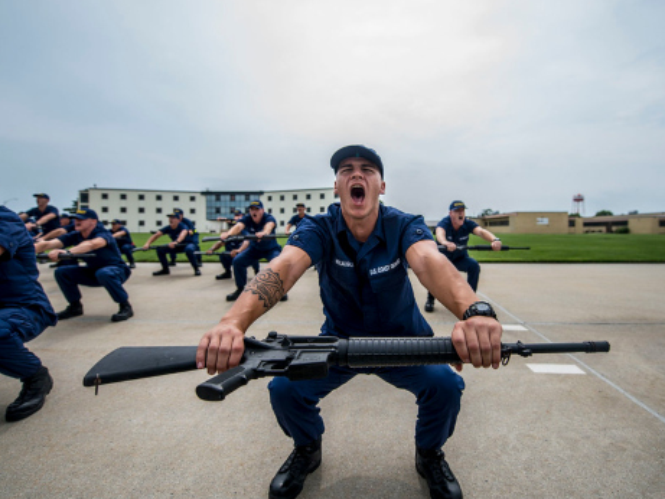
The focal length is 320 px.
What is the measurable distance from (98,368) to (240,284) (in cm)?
528

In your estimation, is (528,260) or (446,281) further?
(528,260)

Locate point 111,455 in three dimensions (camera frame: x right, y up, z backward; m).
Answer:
(-1.36, -1.28, -2.23)

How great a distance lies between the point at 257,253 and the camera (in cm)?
689

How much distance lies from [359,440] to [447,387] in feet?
2.71

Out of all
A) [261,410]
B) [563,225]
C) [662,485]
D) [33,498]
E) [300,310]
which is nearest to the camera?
[662,485]

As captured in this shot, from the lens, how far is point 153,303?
6240mm

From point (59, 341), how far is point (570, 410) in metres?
5.52

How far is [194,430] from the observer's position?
8.02 ft

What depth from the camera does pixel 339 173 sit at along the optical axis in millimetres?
2282

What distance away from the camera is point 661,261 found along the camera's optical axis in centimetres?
1029

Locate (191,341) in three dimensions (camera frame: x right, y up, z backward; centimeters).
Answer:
(-174, -114, -431)

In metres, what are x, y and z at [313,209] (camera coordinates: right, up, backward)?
(-2.99, 7.48, -59.37)

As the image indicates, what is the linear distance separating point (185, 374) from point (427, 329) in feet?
8.24

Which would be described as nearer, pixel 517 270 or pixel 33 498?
pixel 33 498

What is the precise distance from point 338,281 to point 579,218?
239 ft

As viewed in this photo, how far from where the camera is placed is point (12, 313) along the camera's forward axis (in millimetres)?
2958

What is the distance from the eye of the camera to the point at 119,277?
543 cm

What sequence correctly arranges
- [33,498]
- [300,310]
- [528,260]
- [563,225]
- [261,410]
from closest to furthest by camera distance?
[33,498]
[261,410]
[300,310]
[528,260]
[563,225]

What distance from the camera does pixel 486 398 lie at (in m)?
2.57

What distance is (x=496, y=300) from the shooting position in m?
5.79

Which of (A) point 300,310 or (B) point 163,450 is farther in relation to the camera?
(A) point 300,310

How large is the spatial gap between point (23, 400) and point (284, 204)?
2478 inches
